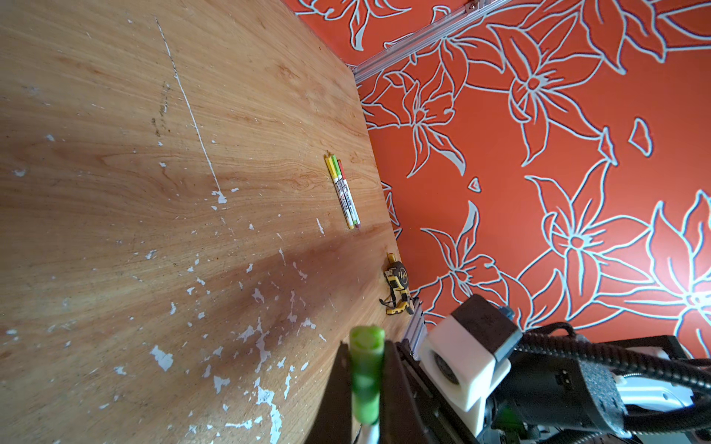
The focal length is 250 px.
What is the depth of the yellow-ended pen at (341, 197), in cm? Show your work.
Physical size ≈ 14.3 cm
Edge pixels: (327, 156), (352, 228)
Size in pixels = √((352 − 327)² + (228 − 156)²) = 76 px
Distance from the camera = focal length × physical size ÷ size in pixels = 250 × 14.3 ÷ 76 = 47.0 cm
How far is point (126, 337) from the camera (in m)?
0.17
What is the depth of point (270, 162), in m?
0.35
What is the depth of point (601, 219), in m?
0.63
